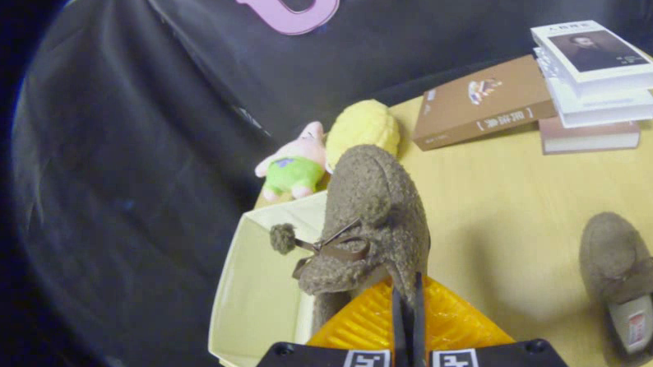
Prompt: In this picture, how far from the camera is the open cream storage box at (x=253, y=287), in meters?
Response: 0.386m or so.

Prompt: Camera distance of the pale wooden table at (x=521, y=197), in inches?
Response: About 12.3in from the camera.

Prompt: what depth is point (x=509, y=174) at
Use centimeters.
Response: 34.5cm, roughly.

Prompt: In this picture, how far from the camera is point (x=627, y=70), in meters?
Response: Somewhere near 0.165m.

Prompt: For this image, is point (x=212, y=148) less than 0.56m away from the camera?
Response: no

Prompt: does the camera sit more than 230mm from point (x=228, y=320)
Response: yes

